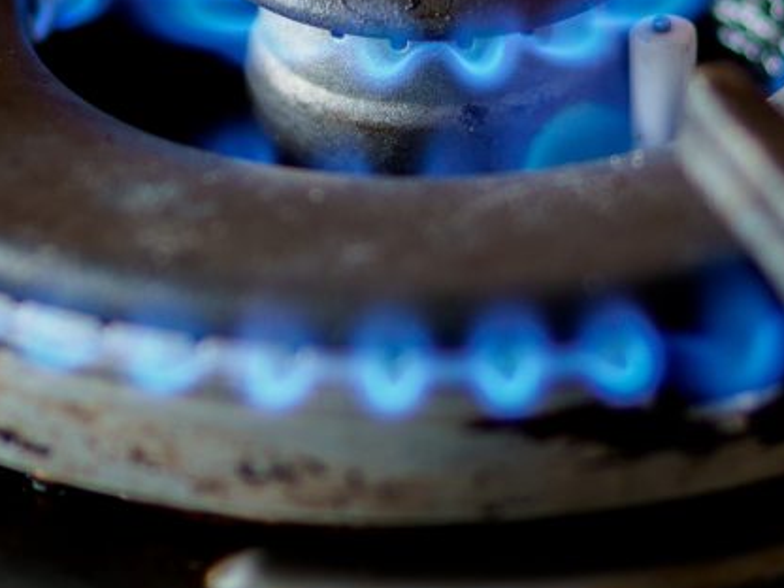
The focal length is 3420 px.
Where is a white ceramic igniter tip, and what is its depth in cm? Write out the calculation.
Location: (658, 76)
Edge pixels: (651, 147), (668, 14)
Size in the image = sqrt((668 - 651)^2 + (147 - 14)^2) = 134 px
Actual size: about 1.1 cm
Distance = focal length * actual size / size in the image = 3420 * 1.1 / 134 = 28.1 cm
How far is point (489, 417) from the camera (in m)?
0.251
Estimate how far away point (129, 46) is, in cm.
33.1
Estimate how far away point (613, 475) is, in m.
0.255
